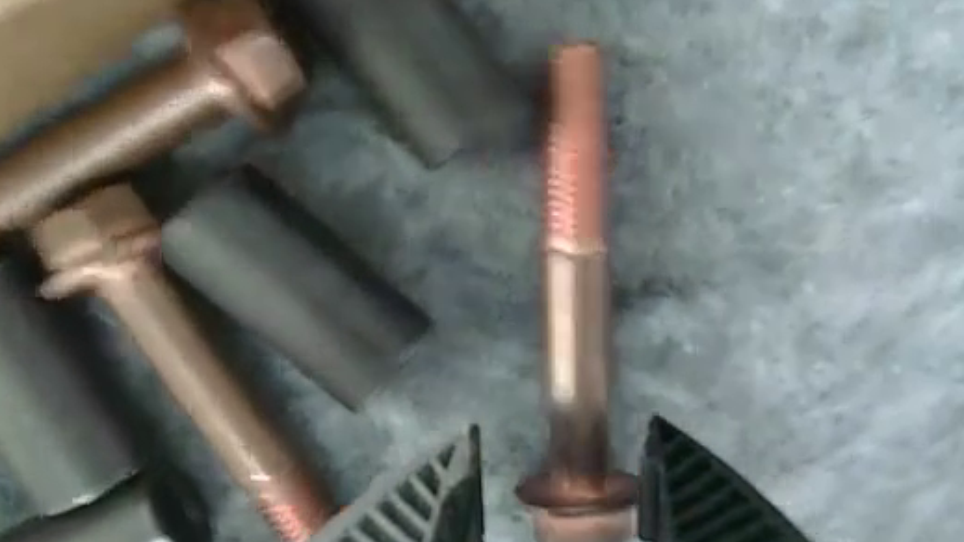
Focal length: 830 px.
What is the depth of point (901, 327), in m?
0.129
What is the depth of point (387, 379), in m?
0.122
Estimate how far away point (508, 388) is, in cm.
13.1
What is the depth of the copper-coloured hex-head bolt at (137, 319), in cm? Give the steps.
Real span ≈ 4.7 cm
Edge pixels: (67, 206), (242, 487)
Span in pixels = sqrt((242 - 67)^2 + (487 - 206)^2) = 331 px
Depth = focal length * real span / span in pixels = 830 * 4.7 / 331 = 11.8 cm
